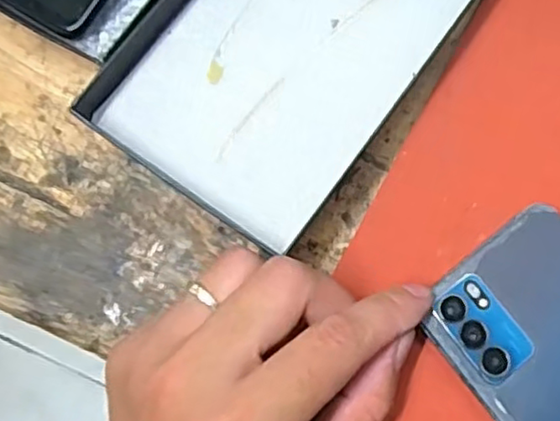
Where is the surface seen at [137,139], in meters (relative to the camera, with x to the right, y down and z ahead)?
(-0.054, -0.028, 0.265)

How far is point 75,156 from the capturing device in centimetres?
29.8

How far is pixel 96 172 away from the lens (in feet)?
0.97

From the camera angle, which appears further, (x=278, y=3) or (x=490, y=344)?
(x=278, y=3)

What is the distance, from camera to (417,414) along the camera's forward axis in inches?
9.96

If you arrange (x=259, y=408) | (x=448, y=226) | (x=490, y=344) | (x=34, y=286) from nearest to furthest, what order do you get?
1. (x=259, y=408)
2. (x=490, y=344)
3. (x=448, y=226)
4. (x=34, y=286)

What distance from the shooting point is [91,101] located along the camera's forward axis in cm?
26.2

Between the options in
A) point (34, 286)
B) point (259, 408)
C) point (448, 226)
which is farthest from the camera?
point (34, 286)

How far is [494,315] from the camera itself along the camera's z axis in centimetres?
24.2

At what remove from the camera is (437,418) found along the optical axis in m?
0.25

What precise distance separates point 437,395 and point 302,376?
73 mm

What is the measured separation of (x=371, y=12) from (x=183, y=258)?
130mm

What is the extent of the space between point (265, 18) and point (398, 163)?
0.266ft

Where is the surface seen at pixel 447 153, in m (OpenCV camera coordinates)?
(0.071, -0.024, 0.268)

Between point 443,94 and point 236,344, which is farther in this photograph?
point 443,94

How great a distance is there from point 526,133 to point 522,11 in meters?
0.06

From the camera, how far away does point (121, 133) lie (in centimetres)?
26.5

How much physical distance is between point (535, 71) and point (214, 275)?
0.522 feet

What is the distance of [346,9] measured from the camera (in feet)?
0.88

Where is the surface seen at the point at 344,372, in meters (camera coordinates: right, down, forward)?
(0.022, 0.053, 0.215)

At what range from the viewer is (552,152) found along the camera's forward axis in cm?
26.1

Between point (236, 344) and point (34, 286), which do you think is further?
point (34, 286)

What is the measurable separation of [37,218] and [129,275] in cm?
4.7
